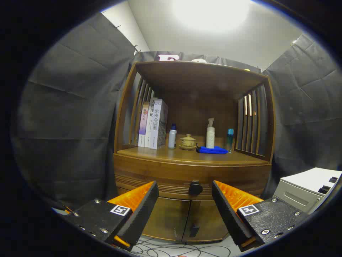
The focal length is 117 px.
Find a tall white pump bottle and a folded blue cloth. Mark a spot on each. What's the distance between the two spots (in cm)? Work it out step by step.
Tall white pump bottle: pixel (209, 134), depth ≈ 59.9 cm
Folded blue cloth: pixel (212, 151), depth ≈ 50.8 cm
Offset in the image plane ≈ 8.5 cm
Depth offset = 59.9 − 50.8 = 9.1 cm
Total distance = √(offset in the image plane² + depth offset²) = √(8.5² + 9.1²) = 12.5 cm
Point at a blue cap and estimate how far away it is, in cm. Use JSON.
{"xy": [173, 127], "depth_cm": 56.5}
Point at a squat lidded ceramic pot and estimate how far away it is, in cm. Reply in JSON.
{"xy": [187, 142], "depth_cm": 55.9}
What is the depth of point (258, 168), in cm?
31.4
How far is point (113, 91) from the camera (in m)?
0.889
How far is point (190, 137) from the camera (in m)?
0.574
